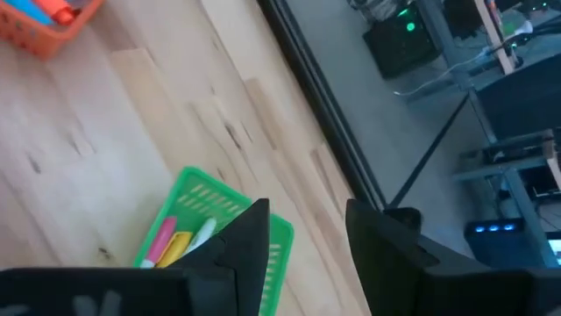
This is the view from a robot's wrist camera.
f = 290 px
Operator: Depth of the yellow cap at column 178, row 244 from the viewer, in inches? Roughly is fine.
Robot: 9 inches
Operator: Which way is the yellow cap at column 178, row 244 from the fingertips, left or right, and how far, in inches? Roughly is fine.
Robot: left: 4 inches
Operator: What's the forward offset of the orange bin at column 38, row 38 from the fingertips along the tool axis, in inches? Roughly is fine.
Robot: 4 inches
